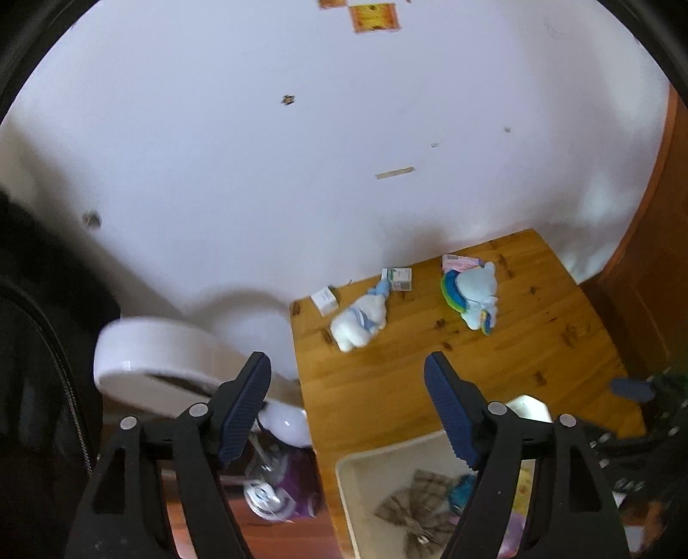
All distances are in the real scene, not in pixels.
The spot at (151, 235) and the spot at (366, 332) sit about fifteen inches from each other.
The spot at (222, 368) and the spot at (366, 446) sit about ten inches from each other.
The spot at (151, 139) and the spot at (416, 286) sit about twenty inches from each other.
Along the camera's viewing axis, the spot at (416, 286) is twenty inches out.
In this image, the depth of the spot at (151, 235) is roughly thirteen inches.
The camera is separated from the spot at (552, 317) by sixteen inches.
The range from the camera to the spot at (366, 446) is fourteen inches.
